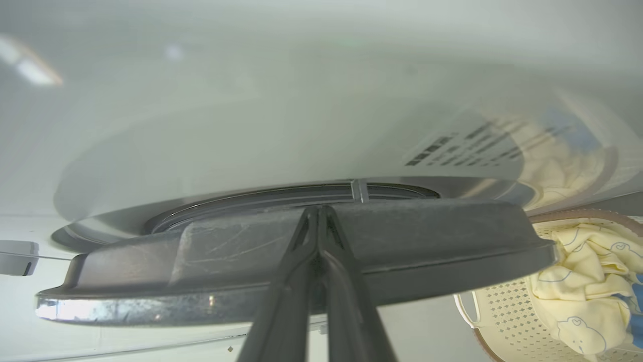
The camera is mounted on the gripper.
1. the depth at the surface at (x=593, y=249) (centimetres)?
I'd estimate 34.9 cm.
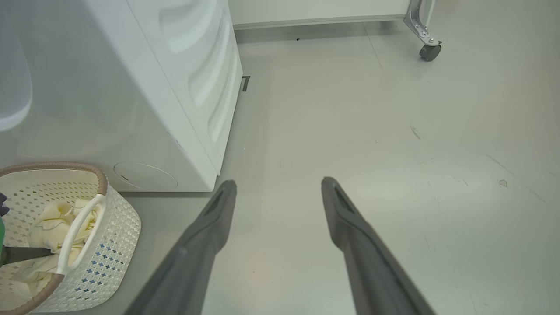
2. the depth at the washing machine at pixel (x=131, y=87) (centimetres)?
I'd estimate 23.1 cm.
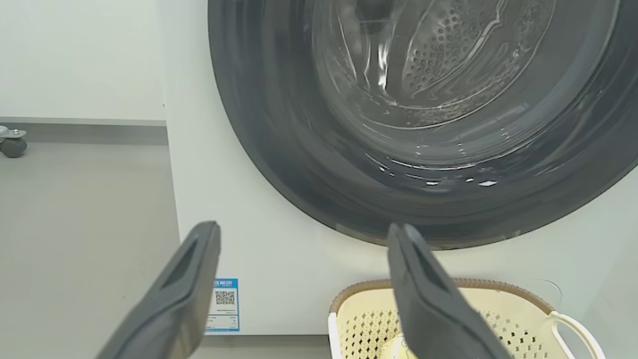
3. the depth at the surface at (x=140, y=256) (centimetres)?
I'd estimate 78.6 cm.
